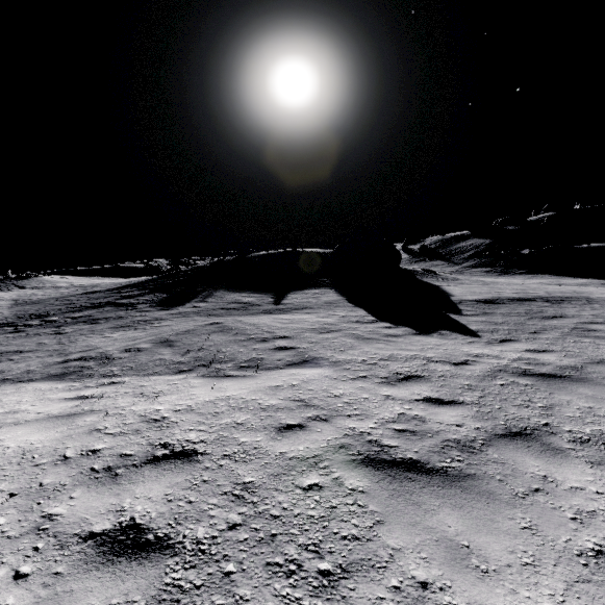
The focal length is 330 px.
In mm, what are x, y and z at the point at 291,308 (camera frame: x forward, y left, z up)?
(14811, 487, -315)

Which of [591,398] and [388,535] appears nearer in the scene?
[388,535]

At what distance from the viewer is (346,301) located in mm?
15972

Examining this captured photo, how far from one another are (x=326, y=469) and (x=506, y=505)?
159cm

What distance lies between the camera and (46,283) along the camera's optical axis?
43.7 metres

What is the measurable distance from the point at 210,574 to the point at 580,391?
5.81 meters

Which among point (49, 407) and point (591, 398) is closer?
point (591, 398)

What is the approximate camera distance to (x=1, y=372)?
882 cm

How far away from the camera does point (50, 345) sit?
39.9ft

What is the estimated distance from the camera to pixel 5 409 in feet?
17.4

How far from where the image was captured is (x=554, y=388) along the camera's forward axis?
5216 mm

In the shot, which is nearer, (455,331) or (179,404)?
(179,404)

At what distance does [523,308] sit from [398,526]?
42.3 ft

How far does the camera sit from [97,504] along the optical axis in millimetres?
2778

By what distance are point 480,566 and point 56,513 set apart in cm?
320

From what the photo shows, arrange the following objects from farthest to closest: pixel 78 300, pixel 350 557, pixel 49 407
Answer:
pixel 78 300, pixel 49 407, pixel 350 557

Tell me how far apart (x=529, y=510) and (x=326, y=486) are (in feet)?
5.61

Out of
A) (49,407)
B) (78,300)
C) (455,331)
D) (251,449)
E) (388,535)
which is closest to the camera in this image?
(388,535)

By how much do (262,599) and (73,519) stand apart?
5.49 feet

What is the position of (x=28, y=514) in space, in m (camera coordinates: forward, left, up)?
(2.67, 2.16, -1.68)

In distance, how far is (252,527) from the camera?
254 centimetres

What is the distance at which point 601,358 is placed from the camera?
6.59 metres

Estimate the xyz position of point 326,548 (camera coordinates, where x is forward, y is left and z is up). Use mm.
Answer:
(2350, -175, -1772)
